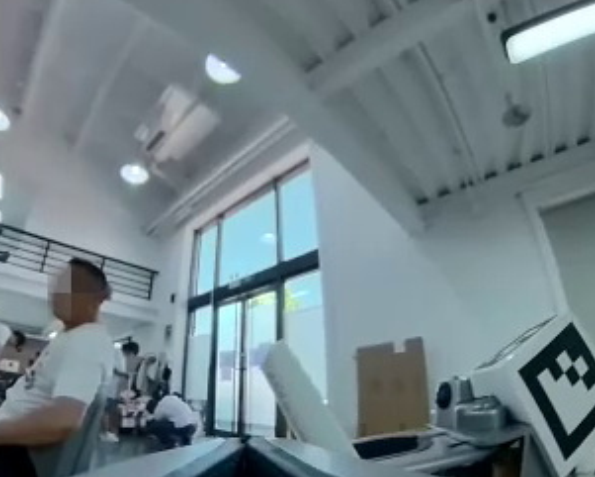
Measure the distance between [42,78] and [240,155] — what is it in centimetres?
340.9

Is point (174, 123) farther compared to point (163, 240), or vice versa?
point (163, 240)

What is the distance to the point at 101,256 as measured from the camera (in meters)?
4.359

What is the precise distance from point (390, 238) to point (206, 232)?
339.2 cm

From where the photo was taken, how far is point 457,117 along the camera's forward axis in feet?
7.362

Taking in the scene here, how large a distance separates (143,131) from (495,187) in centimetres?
485.9

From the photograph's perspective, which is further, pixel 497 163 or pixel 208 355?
pixel 208 355

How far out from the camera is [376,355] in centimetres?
283.2

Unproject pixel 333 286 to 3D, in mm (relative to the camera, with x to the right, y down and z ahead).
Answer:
(426, 549, 3524)

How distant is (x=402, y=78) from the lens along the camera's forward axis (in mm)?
1982

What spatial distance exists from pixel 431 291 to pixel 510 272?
75.6 cm

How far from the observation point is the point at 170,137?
446.3cm

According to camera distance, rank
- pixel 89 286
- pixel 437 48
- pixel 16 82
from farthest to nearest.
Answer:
pixel 16 82
pixel 437 48
pixel 89 286

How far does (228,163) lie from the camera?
15.297 feet

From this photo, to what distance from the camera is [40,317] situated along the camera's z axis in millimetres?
3539

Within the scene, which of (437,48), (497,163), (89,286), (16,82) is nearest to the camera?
(89,286)

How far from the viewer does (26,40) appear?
9.546 feet

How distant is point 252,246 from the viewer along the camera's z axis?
4784 millimetres

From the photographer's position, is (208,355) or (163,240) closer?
(208,355)

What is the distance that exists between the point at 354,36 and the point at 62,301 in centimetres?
203.8

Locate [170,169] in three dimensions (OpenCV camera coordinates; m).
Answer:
(-2.202, -1.297, 5.028)

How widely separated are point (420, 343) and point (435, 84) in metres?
2.117

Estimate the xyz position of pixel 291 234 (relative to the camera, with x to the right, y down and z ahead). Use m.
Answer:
(-0.083, -0.061, 4.471)
